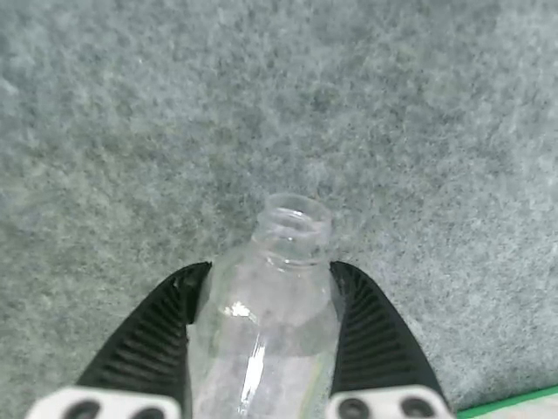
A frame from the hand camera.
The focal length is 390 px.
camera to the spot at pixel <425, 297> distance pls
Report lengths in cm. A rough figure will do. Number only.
16

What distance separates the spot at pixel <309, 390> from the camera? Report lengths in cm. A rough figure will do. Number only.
15

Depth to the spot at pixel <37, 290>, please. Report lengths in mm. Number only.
129

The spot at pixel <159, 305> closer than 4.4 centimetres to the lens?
no

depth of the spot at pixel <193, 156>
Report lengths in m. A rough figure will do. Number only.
0.13

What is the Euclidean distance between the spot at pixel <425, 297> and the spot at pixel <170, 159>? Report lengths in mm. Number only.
115

